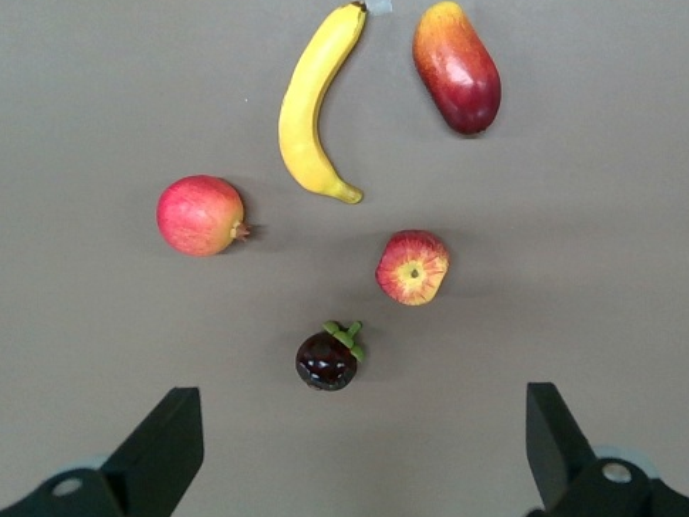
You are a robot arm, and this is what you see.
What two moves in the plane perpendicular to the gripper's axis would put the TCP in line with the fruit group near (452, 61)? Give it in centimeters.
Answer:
5.3 centimeters to the right, 14.5 centimeters up
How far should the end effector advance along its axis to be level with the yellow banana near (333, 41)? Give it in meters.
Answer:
About 0.353 meters
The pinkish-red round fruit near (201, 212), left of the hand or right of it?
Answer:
Left
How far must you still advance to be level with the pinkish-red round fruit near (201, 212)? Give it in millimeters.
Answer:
About 335 millimeters
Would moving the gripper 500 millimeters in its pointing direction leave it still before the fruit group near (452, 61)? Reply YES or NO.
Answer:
NO
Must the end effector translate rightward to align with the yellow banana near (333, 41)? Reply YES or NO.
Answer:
NO
